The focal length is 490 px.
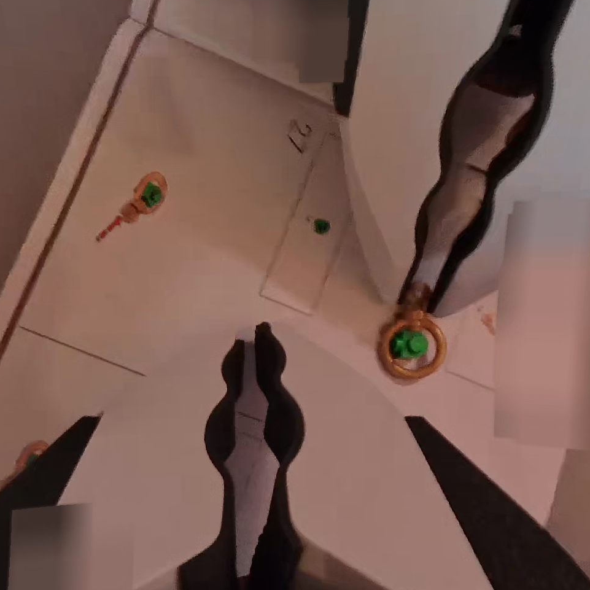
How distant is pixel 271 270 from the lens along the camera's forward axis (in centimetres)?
15.4

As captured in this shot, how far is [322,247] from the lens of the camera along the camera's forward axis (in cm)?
15.8

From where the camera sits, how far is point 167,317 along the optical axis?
0.476 feet

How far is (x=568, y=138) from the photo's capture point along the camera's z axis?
11.4 centimetres

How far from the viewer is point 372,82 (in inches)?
4.71

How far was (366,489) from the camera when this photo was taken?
7.6 centimetres

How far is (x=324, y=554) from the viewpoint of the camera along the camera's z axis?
64 millimetres

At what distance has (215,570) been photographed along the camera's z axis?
0.06 meters

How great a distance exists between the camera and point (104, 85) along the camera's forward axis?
158mm
